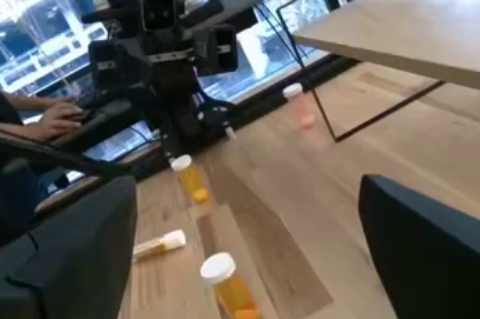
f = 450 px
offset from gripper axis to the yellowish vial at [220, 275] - 0.005 m left; 0.167 m down
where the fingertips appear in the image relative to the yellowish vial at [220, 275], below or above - above
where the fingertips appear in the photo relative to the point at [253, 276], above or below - above
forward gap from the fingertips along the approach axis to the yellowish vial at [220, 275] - 0.169 m
